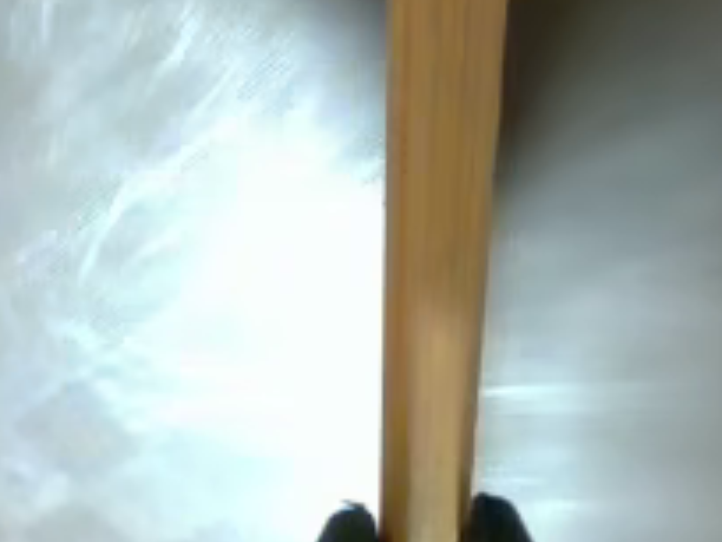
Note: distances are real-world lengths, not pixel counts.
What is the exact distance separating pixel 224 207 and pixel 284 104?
14 millimetres

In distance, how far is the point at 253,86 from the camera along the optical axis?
4.62 inches

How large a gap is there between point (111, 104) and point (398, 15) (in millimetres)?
32

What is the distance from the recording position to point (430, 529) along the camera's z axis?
0.090 metres

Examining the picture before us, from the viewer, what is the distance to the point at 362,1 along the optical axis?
112mm

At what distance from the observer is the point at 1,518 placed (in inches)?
6.09

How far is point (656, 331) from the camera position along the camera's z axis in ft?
0.423

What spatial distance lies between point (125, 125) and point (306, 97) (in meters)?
0.020

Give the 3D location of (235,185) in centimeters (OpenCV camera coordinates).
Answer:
(-1.3, -0.9, 12.4)

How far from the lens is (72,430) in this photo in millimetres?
145

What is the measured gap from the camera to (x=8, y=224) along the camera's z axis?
0.130m

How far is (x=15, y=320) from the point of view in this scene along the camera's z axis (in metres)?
0.137

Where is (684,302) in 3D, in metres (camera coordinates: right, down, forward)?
(0.036, 0.003, 0.127)

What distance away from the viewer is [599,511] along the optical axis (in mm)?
144

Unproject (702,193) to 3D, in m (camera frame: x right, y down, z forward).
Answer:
(0.036, -0.008, 0.119)
